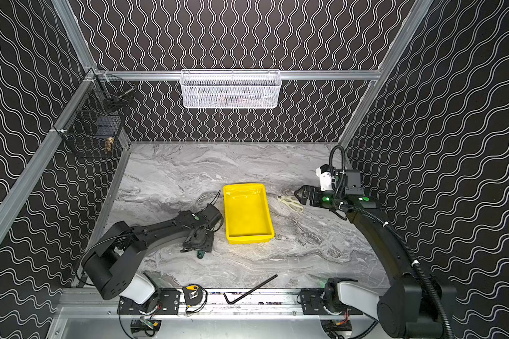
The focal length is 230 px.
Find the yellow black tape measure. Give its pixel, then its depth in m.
(193, 293), 0.750 m
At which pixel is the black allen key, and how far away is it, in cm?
(255, 288), 78.3 cm
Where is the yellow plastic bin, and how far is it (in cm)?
(248, 217), 94.0 cm
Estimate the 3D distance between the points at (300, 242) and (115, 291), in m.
0.685
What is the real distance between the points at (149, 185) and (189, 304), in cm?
53.8
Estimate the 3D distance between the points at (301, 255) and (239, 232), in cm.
25.0
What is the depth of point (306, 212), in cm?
97.4
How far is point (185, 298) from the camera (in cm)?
74.5
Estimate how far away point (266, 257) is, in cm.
85.8
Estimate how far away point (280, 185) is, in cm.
106.4
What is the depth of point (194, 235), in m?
0.639
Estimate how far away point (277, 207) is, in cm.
98.8
